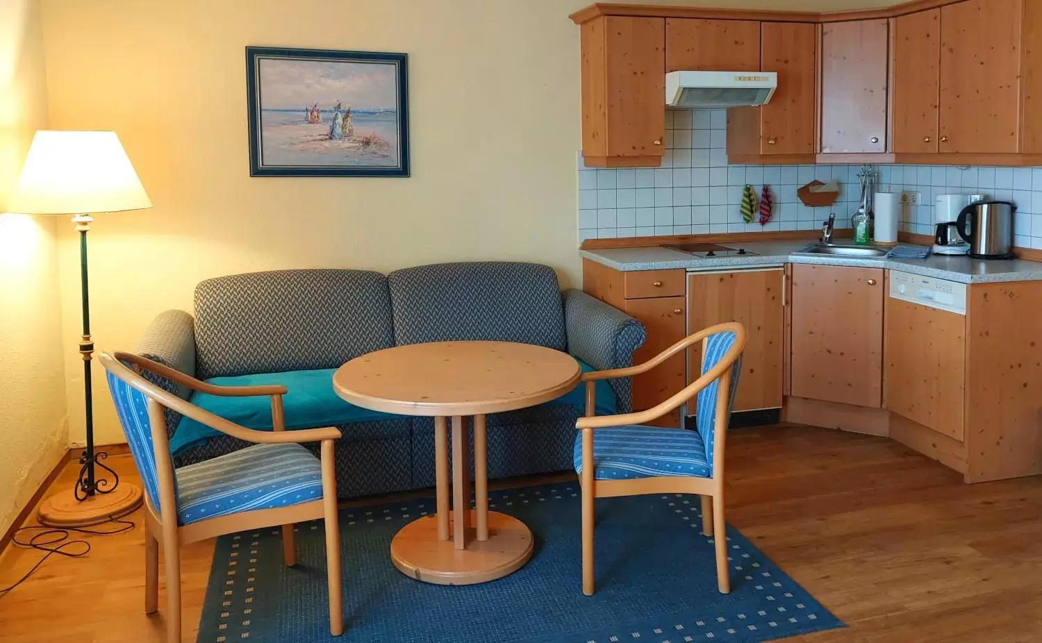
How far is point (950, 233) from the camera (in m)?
4.371
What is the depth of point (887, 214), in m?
4.715
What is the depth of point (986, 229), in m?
4.160
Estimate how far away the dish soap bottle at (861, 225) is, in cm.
476.2
